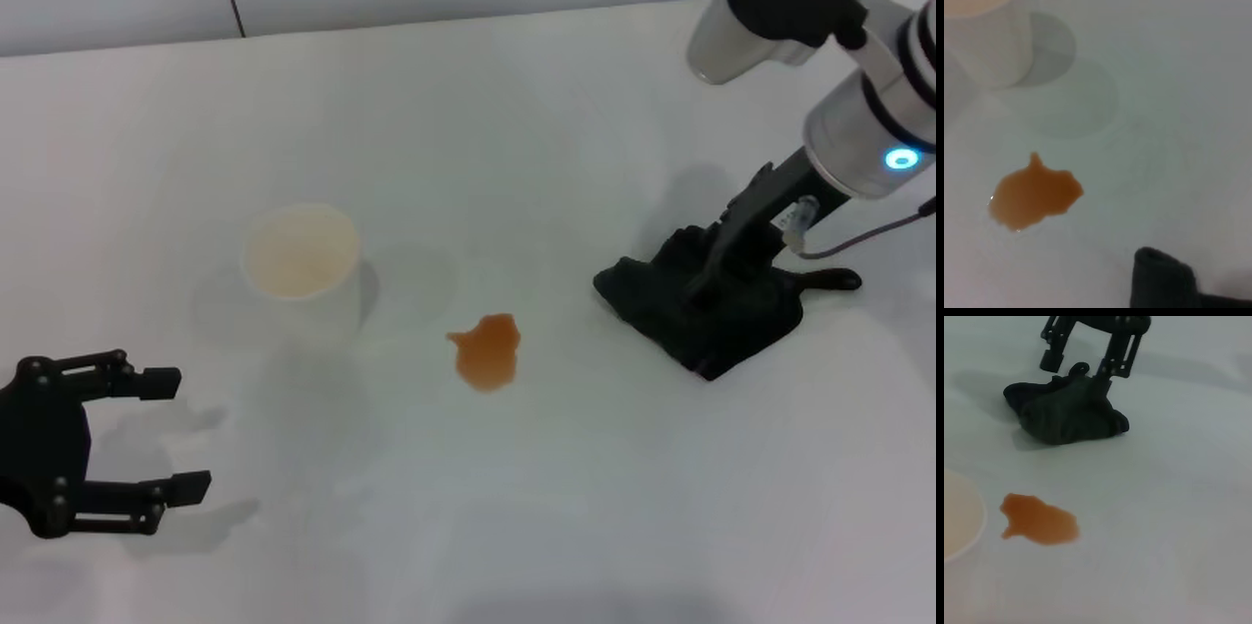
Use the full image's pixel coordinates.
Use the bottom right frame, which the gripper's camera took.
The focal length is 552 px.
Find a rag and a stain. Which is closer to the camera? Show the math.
Rag: at (1068, 409), depth ≈ 48.2 cm
Stain: at (1040, 520), depth ≈ 39.0 cm
Comparison: 39.0 < 48.2
Closer to the camera: stain
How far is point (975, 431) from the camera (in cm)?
48.1
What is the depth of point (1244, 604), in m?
0.341
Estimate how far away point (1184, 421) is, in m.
0.534
